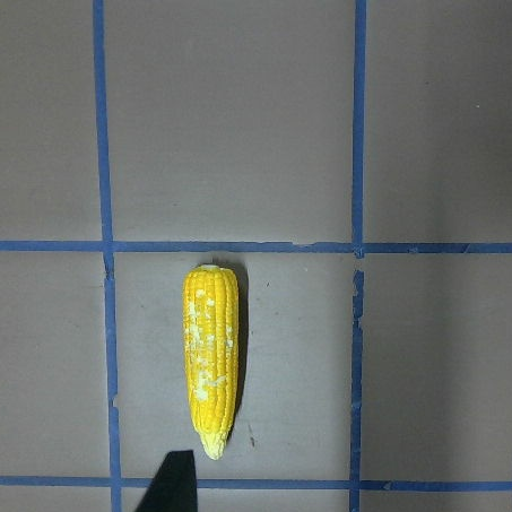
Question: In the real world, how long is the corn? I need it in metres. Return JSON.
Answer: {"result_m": 0.185}

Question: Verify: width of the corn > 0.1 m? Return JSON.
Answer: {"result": false}

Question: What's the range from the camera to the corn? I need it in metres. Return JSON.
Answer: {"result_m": 0.463}

